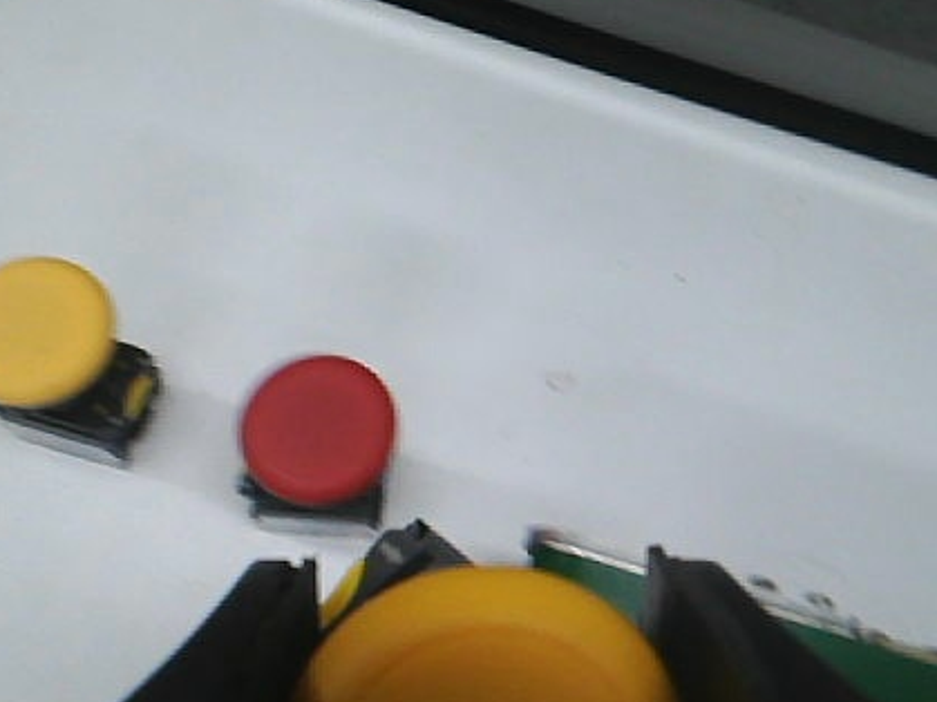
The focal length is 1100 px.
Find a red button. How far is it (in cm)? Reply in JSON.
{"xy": [318, 425], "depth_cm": 26.1}
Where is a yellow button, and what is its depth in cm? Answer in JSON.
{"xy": [34, 325], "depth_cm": 26.1}
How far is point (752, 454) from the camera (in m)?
0.35
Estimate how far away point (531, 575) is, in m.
0.10
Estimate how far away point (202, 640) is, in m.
0.09
